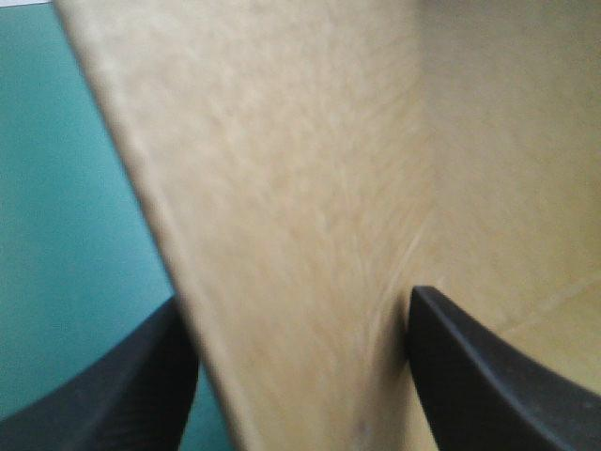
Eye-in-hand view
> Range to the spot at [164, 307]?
The spot at [164, 307] has a depth from the camera of 10.6 centimeters.
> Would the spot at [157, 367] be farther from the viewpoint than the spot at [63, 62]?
no
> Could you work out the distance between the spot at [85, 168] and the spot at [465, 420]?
The distance separating the spot at [85, 168] and the spot at [465, 420] is roughly 39.5 centimeters.
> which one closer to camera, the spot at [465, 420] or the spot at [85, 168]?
Between the spot at [465, 420] and the spot at [85, 168], the one more in the foreground is the spot at [465, 420].
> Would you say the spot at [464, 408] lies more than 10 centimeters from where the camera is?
no
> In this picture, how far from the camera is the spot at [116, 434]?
The estimated depth of the spot at [116, 434] from the camera is 7.1 centimeters.
